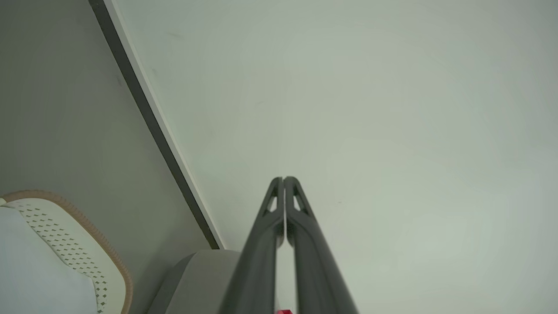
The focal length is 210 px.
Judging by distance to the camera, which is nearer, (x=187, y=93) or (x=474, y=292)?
(x=187, y=93)

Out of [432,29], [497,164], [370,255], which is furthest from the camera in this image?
[370,255]

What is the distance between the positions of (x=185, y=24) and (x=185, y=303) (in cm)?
73.3

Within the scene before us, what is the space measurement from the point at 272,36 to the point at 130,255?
70.0 centimetres

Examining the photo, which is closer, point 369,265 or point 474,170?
point 474,170

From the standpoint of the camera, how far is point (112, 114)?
56.1 cm

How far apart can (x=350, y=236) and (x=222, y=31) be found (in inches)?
33.40

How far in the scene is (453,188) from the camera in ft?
2.364

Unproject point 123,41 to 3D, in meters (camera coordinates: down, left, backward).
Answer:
(-0.335, 0.416, -0.547)

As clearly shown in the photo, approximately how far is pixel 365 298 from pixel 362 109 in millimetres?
1035

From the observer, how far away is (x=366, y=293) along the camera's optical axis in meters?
1.095

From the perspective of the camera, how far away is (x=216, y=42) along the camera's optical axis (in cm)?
54.5

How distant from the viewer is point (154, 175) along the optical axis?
0.702m

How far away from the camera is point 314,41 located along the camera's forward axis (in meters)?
0.527

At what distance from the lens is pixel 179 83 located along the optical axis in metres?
0.608

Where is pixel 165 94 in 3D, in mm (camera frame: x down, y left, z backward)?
(-217, 339, -628)

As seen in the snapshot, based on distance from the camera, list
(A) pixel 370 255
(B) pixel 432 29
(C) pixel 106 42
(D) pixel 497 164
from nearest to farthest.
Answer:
(B) pixel 432 29 → (C) pixel 106 42 → (D) pixel 497 164 → (A) pixel 370 255

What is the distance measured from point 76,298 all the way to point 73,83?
46.2cm

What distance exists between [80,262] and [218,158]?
0.442 metres

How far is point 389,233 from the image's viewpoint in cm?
85.3

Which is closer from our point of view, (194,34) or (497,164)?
(194,34)

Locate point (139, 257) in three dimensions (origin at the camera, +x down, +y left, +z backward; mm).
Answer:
(263, 407, -607)

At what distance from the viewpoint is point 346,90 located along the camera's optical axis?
582 millimetres
